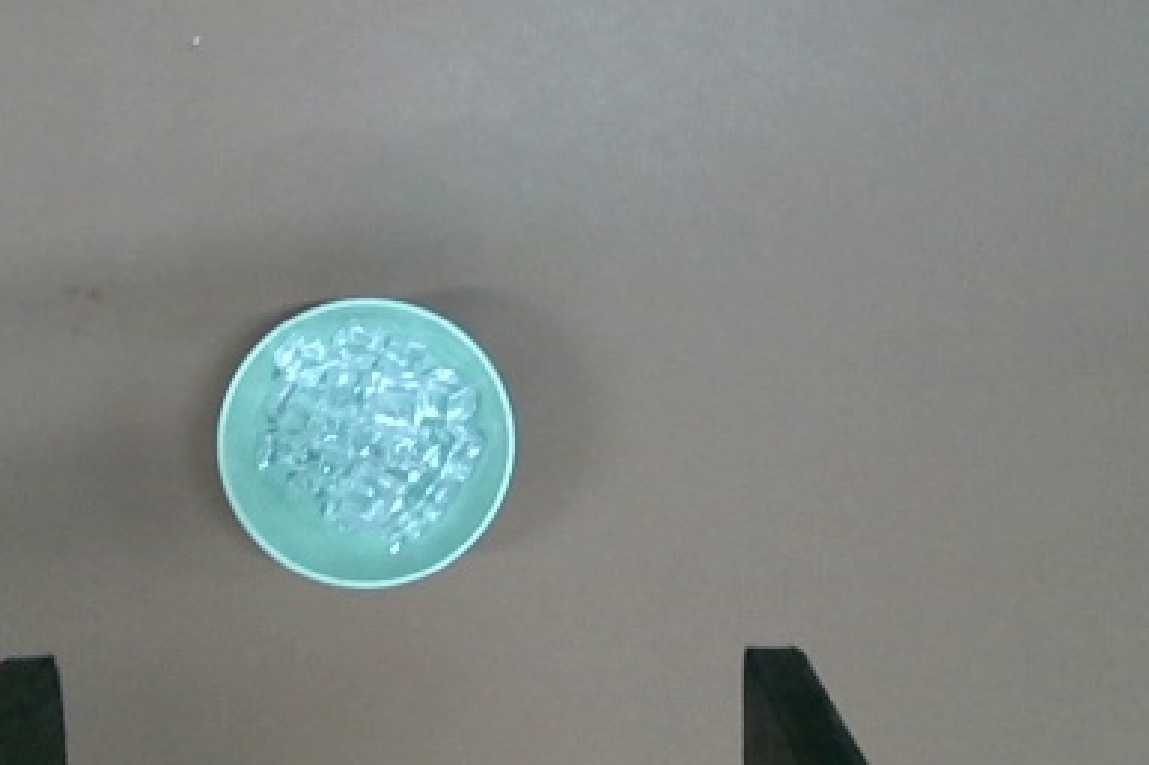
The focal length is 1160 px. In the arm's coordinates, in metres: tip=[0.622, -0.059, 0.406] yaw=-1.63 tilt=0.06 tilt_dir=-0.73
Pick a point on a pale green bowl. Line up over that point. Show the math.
Pale green bowl: pixel (284, 522)
Where the gripper would land: (419, 325)
Gap right in the image ≈ -0.065 m
Gap up in the image ≈ -0.092 m
Image right, in the arm's axes = (cos(yaw), sin(yaw)) = (cos(-1.63), sin(-1.63)) = (-0.059, -0.998)
Image up, in the arm's axes = (-sin(yaw), cos(yaw)) = (0.998, -0.059)
Move = gap right × image right + gap up × image up = -0.065 × (-0.059, -0.998) + (-0.092) × (0.998, -0.059) = (-0.088, 0.070) m
Goal = tip + move = (0.622, -0.059) + (-0.088, 0.070) = (0.534, 0.011) m
Length of the move = √((-0.088)² + 0.070²) = 0.112 m
Lined up already (within 0.02 m)? 0.112 ≥ 0.02, so no
